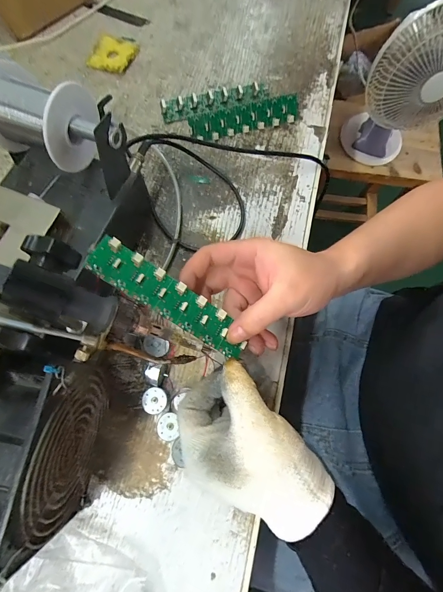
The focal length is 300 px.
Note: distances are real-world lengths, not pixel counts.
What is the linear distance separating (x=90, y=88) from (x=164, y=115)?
0.117m

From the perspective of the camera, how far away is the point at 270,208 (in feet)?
1.149

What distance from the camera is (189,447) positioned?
8.46 inches

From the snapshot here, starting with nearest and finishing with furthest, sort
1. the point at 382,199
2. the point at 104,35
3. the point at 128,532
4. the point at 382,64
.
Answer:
1. the point at 128,532
2. the point at 104,35
3. the point at 382,64
4. the point at 382,199

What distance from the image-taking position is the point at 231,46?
0.410 metres

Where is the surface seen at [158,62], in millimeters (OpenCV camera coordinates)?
(-86, -316, 410)

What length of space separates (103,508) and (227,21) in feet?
1.996

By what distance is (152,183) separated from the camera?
14.19 inches

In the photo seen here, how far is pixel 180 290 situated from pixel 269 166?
0.219 metres

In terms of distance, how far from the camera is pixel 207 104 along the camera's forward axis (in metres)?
0.385

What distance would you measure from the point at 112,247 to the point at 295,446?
190 mm

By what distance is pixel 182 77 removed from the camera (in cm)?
40.6

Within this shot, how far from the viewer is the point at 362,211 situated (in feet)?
3.436

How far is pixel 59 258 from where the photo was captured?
18.4 centimetres

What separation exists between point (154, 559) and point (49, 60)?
592mm

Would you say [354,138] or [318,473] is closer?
[318,473]

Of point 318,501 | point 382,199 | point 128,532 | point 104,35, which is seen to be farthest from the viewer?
point 382,199

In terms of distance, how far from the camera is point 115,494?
0.269 m

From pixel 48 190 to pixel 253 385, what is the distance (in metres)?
0.250

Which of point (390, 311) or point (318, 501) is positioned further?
point (390, 311)

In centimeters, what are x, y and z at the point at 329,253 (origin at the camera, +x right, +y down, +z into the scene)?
(9.8, -3.9, 27.4)

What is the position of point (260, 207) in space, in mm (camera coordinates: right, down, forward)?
(45, -103, 352)

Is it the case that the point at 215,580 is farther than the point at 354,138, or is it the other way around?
the point at 354,138
